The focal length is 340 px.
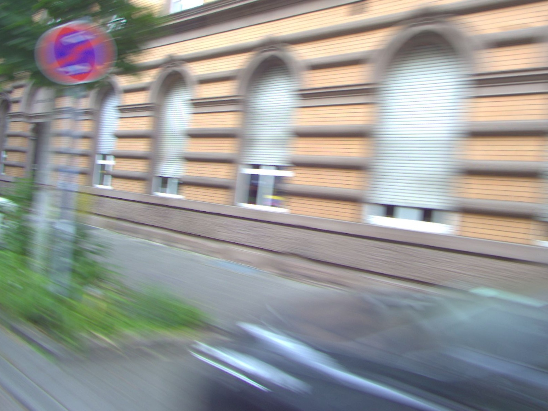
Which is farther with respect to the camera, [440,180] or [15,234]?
[440,180]

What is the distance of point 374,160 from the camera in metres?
6.24

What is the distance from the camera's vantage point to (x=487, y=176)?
16.4 feet

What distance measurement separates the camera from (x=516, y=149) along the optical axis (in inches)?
191

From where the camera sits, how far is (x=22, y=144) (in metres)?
14.0

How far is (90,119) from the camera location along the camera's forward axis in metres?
11.6

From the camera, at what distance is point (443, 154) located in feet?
18.7

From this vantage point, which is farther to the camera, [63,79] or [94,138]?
[94,138]

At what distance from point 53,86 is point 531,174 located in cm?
645

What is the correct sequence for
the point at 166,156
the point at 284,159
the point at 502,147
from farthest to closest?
the point at 166,156
the point at 284,159
the point at 502,147

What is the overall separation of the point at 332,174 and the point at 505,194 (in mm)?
2823

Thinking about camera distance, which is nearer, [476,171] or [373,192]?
[476,171]

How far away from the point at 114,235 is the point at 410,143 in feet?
26.3

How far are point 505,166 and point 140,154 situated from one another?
8.71 m

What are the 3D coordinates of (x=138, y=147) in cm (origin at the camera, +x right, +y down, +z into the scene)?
(-386, -158, 989)

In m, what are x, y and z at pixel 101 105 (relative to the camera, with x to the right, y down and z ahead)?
(-5.77, -3.23, 11.70)

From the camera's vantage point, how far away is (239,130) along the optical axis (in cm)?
788

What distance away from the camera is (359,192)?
602 cm

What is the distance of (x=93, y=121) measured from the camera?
11.6 m

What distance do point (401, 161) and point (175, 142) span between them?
619 cm

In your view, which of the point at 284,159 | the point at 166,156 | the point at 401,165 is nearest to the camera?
the point at 401,165

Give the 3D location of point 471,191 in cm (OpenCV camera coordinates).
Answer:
(307, -21, 511)

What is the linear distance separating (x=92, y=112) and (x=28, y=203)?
24.7 feet
